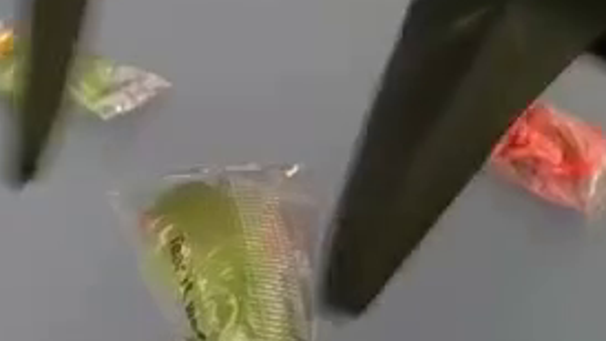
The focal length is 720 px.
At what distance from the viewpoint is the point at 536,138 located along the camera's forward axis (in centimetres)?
23.8

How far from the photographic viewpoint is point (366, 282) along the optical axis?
0.12 meters

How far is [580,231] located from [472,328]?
0.05 meters

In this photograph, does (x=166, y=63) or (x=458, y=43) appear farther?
(x=166, y=63)

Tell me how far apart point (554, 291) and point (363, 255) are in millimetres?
110

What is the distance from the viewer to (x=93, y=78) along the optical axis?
25.3cm

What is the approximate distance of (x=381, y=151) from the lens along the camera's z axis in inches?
4.91

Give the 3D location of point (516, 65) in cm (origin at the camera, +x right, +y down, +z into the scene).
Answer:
(3.1, -1.5, 11.7)

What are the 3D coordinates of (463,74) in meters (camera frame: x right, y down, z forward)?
(0.023, -0.014, 0.115)

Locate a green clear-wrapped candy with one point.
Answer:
[237, 295]

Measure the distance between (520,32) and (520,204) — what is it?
0.392 ft

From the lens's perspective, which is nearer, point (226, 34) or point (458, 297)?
point (458, 297)

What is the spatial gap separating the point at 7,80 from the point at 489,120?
189 millimetres

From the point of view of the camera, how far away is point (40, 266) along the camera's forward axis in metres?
0.20

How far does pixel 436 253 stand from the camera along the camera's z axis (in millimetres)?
213

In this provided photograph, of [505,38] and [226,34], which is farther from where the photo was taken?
[226,34]

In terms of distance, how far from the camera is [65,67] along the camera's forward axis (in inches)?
3.89

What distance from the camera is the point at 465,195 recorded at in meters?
0.23
